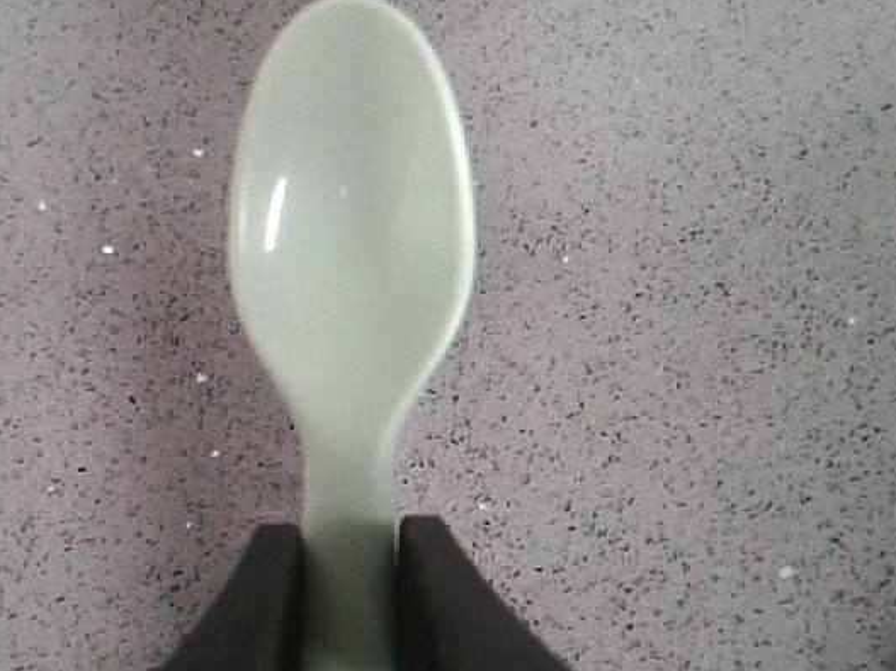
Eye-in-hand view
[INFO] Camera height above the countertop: 25.9 centimeters
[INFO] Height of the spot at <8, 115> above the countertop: 0.0 centimeters
